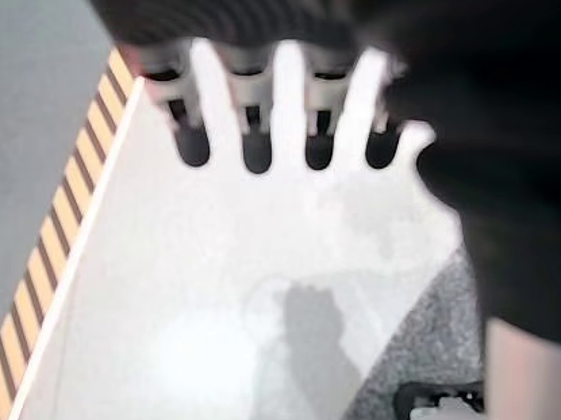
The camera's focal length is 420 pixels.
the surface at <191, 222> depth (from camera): 75.6 centimetres
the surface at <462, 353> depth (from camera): 53.8 centimetres
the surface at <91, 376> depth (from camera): 71.4 centimetres
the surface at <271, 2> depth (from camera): 7.3 centimetres
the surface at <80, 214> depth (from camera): 83.2 centimetres
